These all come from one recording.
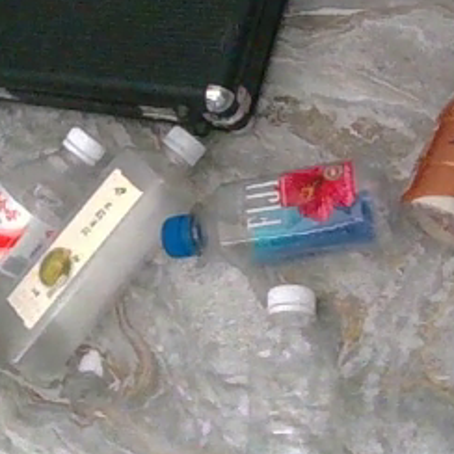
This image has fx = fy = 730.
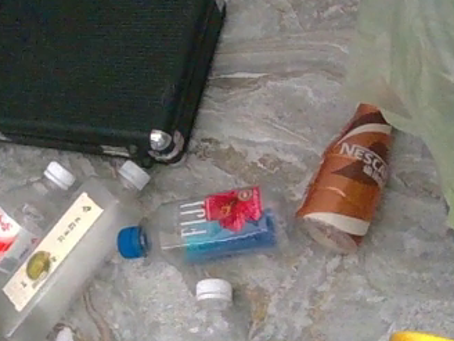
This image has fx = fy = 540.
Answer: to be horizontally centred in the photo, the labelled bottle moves right.
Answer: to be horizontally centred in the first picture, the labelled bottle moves right.
